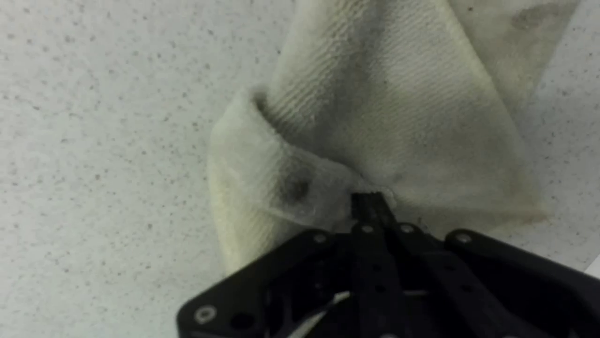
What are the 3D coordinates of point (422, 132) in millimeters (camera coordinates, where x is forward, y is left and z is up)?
(157, -55, 17)

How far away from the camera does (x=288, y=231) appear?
14.8 centimetres

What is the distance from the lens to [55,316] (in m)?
0.20

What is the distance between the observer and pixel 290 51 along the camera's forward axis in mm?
137

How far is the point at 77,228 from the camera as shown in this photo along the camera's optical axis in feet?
0.57

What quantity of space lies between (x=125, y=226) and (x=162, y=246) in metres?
0.02

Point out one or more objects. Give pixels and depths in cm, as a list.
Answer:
- speckled counter (117, 150): 15.5 cm
- wrinkled beige-tan fabric cloth (422, 118): 15.4 cm

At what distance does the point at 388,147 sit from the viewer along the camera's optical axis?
0.521 feet

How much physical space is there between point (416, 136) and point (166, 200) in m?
0.12

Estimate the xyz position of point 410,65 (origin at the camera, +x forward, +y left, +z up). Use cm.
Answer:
(14.4, -4.6, 4.4)

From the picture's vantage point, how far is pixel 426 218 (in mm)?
178

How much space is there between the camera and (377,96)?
0.15 metres

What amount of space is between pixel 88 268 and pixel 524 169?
0.765ft

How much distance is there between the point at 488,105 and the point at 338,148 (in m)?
0.07

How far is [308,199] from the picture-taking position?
5.88 inches

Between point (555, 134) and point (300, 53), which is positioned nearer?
point (300, 53)

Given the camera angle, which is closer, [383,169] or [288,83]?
[288,83]
